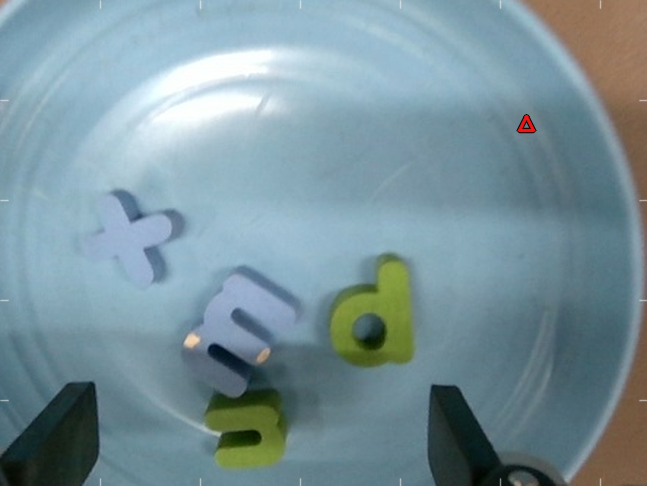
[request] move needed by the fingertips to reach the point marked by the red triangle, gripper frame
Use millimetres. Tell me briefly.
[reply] About 71 mm right, 84 mm up and 7 mm back.
